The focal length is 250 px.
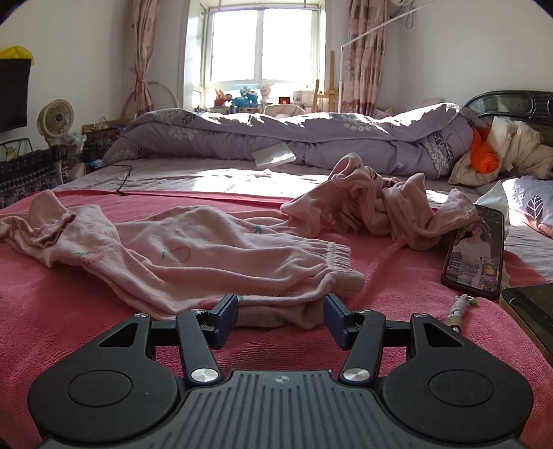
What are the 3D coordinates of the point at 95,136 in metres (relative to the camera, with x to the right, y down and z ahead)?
(-1.555, -0.849, 1.618)

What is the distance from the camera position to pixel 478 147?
31.18 inches

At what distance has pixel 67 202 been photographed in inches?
18.39

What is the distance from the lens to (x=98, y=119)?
6.191 ft

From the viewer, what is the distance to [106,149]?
1719 mm

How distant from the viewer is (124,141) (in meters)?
1.019

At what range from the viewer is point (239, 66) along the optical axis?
2699 mm

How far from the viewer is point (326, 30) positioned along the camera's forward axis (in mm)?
1912

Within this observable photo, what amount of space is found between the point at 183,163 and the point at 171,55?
6.727ft

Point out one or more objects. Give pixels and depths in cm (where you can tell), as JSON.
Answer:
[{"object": "purple duvet", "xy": [311, 138], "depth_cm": 96.1}, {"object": "blanket", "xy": [52, 311]}, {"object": "phone", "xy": [475, 252], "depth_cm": 25.6}, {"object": "elastic waistband", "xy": [331, 273], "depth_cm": 19.6}]

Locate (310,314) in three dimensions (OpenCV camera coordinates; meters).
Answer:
(0.021, 0.055, 0.181)

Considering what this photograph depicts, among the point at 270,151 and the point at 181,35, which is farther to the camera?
the point at 181,35

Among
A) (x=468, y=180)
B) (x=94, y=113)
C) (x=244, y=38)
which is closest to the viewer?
(x=468, y=180)

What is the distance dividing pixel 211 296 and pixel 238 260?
0.155 ft

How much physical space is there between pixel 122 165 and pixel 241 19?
286.3 centimetres

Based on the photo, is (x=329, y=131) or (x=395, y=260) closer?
(x=395, y=260)

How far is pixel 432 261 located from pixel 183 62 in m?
2.823

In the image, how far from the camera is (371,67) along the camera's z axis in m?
1.856
